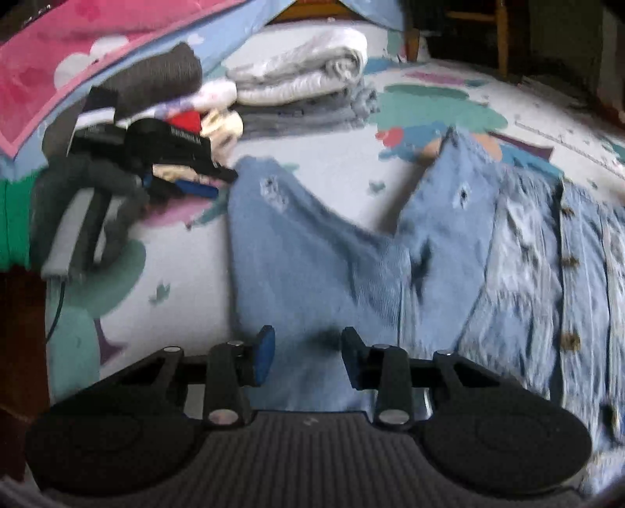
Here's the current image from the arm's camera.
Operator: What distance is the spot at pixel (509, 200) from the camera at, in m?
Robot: It's about 0.237 m away.
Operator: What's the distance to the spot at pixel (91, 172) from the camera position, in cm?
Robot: About 15.7 cm from the camera.
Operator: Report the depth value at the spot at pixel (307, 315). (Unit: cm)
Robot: Estimated at 17.0 cm.
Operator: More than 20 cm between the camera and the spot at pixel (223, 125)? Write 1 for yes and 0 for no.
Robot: 1
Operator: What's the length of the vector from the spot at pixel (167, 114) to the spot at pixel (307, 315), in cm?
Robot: Roughly 30.2 cm in a straight line.
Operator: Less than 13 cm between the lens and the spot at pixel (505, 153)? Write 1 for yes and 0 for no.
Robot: 0
